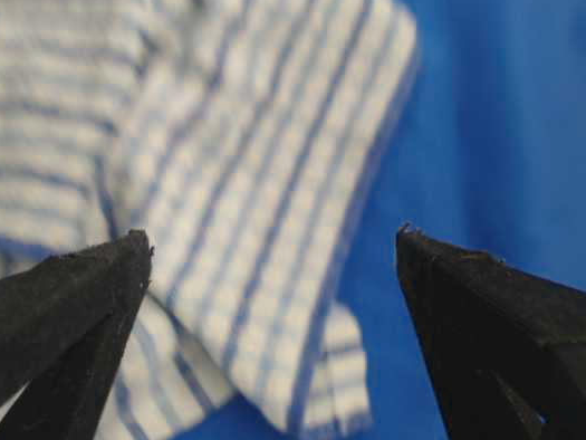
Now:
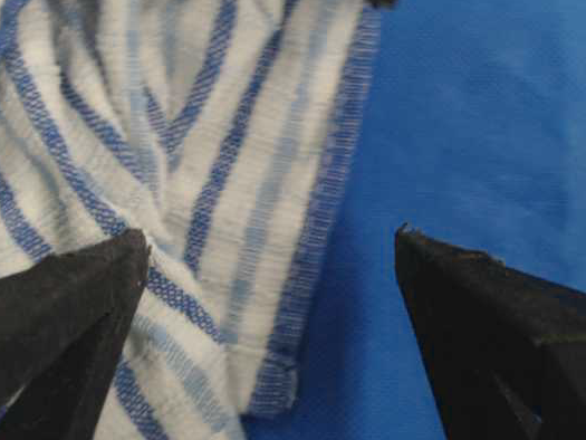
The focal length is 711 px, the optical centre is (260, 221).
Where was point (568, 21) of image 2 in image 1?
[425, 190]
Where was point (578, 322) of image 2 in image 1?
on the gripper
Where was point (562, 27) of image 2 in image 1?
[421, 193]
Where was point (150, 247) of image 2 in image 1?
moved
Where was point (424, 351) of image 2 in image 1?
on the gripper
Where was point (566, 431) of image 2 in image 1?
on the gripper
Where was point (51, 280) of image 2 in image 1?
on the gripper
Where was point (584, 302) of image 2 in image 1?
on the gripper
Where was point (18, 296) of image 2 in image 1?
on the gripper
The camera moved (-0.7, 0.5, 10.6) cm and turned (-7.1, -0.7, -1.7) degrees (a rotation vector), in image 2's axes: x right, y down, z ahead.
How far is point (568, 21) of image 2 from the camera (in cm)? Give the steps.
In image 1: (425, 190)
Lens distortion: small
With the camera's turn undone = (425, 190) rotated by (7.1, 0.7, 1.7) degrees = (439, 106)
Shift in x = 439 - 568 = -129 px
Pixels from centre = 439 - 260 = 179 px
Depth = (focal length × move right - pixels from centre × move ahead) / shift = (711 × (-0.7) - 179 × 10.6) / (-129) = (-497.7 - 1897.4) / (-129) = -2395.1 / (-129) = 18.6 cm
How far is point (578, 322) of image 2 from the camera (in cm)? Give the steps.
In image 1: it moves with the camera, so can't triangulate
Depth by eye ≈ 9.9 cm
